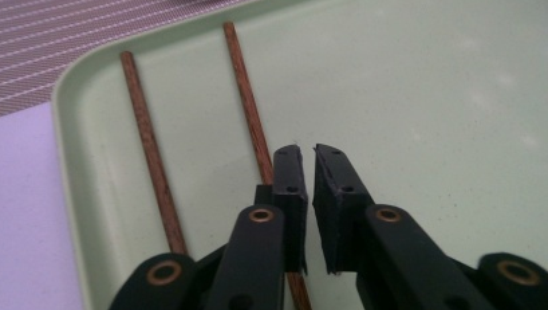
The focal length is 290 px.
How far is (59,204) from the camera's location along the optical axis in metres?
0.129

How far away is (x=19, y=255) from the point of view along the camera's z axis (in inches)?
4.64

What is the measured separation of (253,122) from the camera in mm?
148

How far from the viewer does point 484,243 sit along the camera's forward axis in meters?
0.119

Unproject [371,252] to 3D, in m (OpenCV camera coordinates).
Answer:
(0.021, 0.021, 0.064)

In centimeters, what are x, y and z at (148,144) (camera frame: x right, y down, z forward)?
(-5.9, -0.5, 13.7)

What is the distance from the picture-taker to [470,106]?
15.6 centimetres

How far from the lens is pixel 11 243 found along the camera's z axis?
12.0cm

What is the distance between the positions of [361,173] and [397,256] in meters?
0.083

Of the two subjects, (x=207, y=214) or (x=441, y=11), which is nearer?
(x=207, y=214)

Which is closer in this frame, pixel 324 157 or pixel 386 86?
pixel 324 157

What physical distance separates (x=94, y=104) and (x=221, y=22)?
0.293ft

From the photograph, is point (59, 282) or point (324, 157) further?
point (59, 282)

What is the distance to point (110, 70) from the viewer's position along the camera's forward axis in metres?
0.166

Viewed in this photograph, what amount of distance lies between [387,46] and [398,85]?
0.033 meters

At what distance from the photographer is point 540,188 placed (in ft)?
0.432

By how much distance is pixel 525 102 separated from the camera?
15.8cm

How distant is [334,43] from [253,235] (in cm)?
15.3

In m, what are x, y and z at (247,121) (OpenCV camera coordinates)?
(-0.014, -0.017, 0.149)

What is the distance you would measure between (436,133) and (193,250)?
5.07 inches

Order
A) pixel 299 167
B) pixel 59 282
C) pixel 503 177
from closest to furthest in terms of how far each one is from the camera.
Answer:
pixel 299 167 → pixel 59 282 → pixel 503 177

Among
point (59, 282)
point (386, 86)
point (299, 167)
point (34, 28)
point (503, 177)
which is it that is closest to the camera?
point (299, 167)

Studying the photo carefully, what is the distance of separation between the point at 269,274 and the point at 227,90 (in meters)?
0.125
